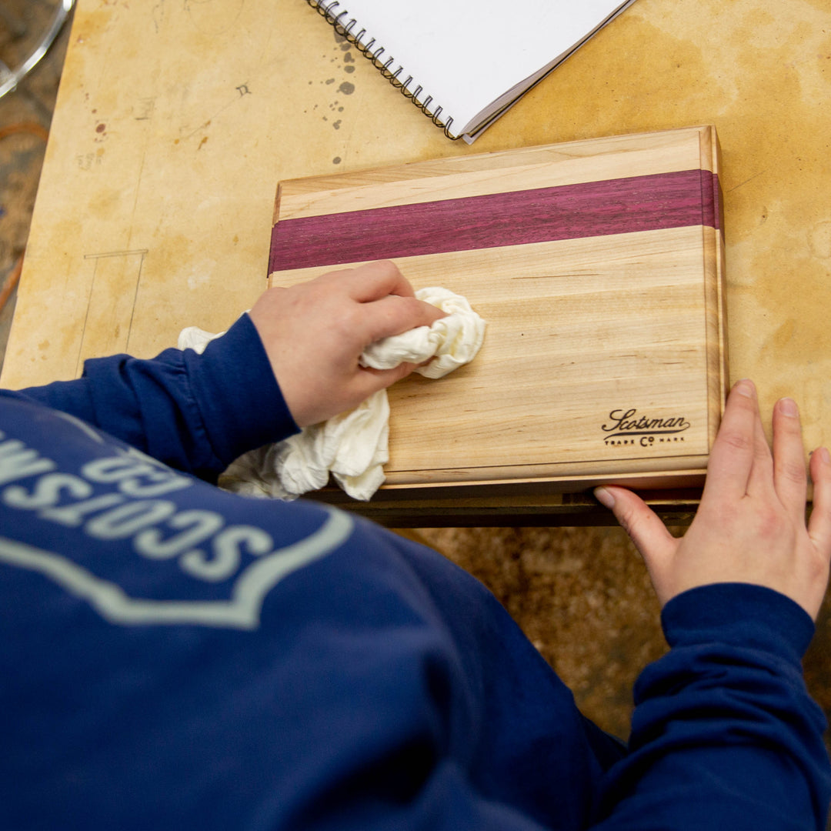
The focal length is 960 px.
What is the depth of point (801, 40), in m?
0.804
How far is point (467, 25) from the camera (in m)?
0.856
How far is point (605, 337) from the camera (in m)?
0.713
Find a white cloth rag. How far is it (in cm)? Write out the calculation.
Pixel: (360, 425)
Opposite edges: (238, 492), (479, 318)
Size in the image = √((479 - 238)² + (492 - 318)²) = 297 px
Physical size ≈ 22.5 cm
Depth = focal length · physical size / size in the image = 960 · 22.5 / 297 = 72.7 cm
